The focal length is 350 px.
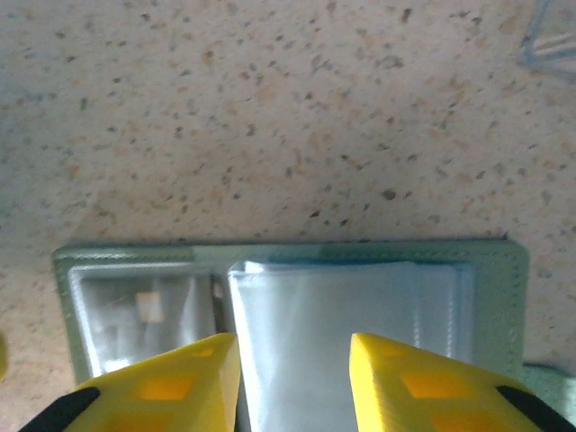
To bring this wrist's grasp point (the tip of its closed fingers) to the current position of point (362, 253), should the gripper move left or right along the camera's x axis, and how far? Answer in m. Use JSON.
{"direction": "right", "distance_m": 0.021}

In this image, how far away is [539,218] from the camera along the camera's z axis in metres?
0.098

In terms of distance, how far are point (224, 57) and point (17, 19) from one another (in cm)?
7.2

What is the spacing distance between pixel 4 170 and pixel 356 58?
132mm

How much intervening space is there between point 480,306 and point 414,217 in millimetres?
32

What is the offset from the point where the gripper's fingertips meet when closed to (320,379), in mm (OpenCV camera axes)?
(8, 15, 16)

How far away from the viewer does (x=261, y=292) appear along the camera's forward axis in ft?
0.355

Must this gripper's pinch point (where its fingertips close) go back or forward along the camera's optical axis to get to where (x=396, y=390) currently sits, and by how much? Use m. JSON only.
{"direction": "back", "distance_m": 0.030}

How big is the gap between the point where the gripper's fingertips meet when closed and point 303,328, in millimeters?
15

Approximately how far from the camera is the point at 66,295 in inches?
5.40

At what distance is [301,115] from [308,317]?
0.198ft

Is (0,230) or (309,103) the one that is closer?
(309,103)

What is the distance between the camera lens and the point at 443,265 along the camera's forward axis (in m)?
0.104

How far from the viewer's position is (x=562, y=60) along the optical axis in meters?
0.089

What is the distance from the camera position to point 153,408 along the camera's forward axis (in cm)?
5.8

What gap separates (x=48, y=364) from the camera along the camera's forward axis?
149 mm

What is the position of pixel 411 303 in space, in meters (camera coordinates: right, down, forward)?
(0.036, 0.024, 0.102)

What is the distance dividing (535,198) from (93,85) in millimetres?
140

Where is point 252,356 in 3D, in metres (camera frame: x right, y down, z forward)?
(-0.012, 0.044, 0.113)

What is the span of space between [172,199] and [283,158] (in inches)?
1.61

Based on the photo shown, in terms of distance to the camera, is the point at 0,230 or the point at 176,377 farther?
the point at 0,230

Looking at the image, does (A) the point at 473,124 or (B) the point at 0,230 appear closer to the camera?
(A) the point at 473,124

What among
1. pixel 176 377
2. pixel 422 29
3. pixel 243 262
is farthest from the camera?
pixel 243 262

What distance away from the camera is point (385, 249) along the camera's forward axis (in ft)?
0.355

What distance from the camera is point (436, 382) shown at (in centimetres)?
7.0

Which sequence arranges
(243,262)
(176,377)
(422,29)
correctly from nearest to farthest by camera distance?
(176,377), (422,29), (243,262)

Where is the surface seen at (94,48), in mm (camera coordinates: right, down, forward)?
(-62, -55, 112)
